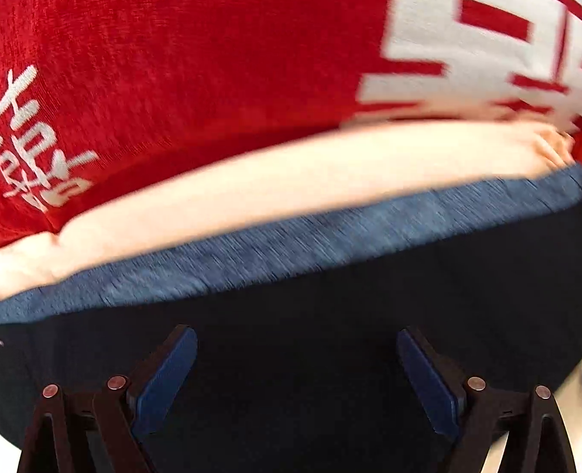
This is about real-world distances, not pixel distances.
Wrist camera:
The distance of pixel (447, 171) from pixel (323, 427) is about 182 mm.
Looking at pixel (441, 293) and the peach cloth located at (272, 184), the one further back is the peach cloth located at (272, 184).
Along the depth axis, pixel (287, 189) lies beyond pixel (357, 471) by 88 mm.
